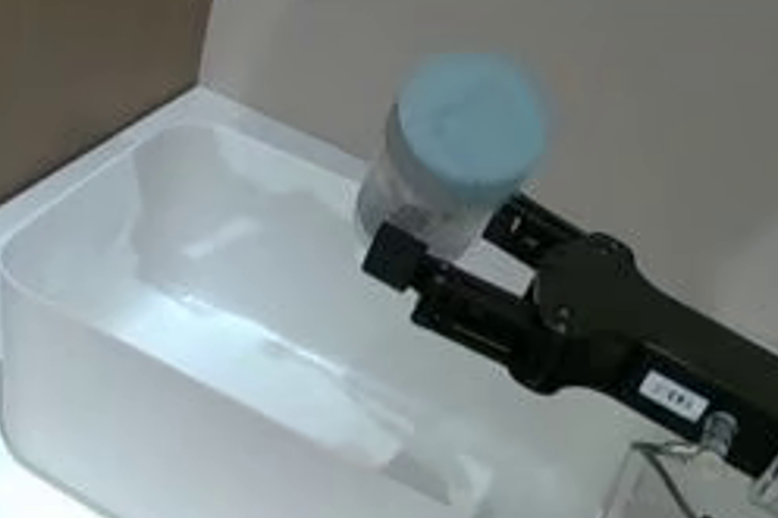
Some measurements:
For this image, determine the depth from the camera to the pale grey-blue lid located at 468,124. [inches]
Close to 15.8 inches.

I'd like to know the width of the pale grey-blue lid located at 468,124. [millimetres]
It's about 52 millimetres across.

